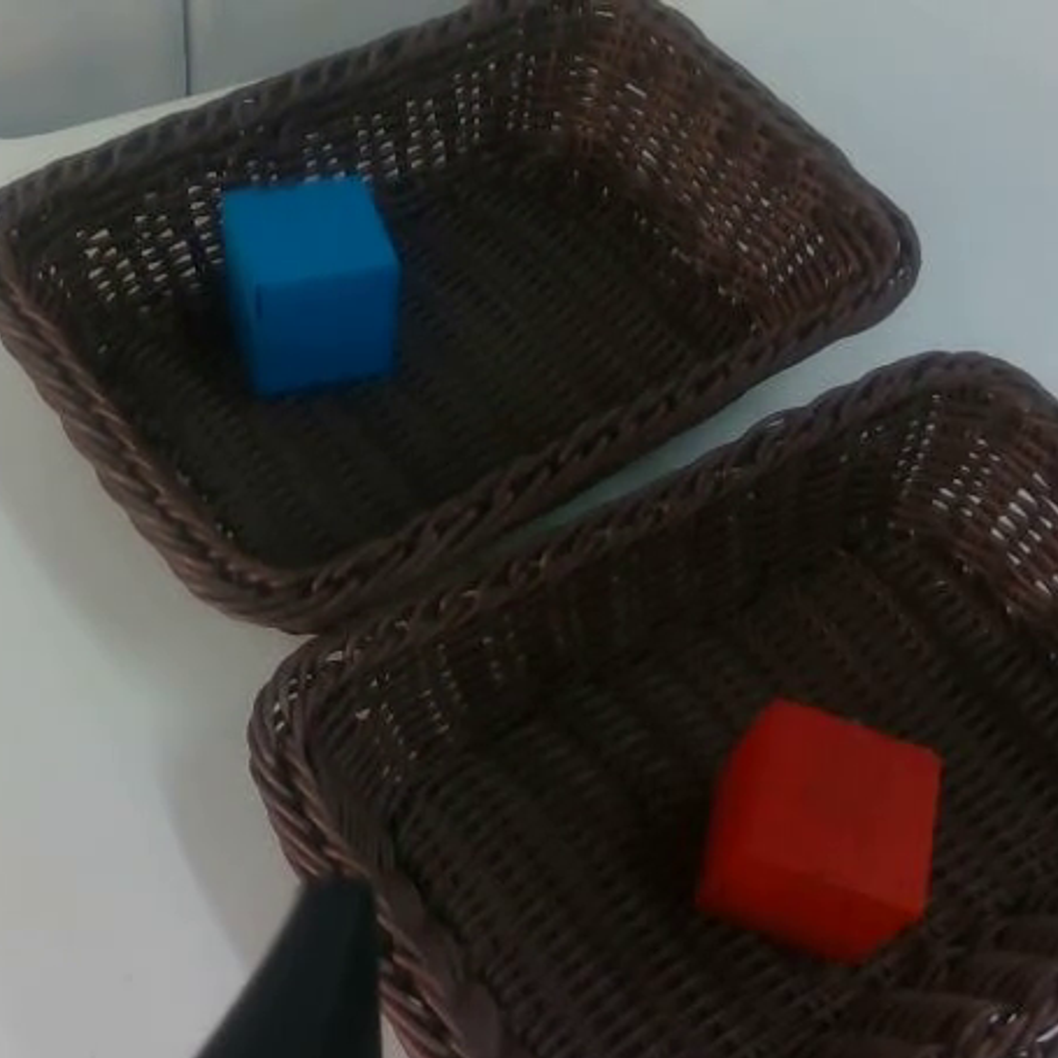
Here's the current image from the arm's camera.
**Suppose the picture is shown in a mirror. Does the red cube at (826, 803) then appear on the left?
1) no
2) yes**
2) yes

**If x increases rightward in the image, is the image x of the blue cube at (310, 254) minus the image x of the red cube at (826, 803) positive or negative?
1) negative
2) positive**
1) negative

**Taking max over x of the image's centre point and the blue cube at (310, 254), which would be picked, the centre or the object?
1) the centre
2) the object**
1) the centre

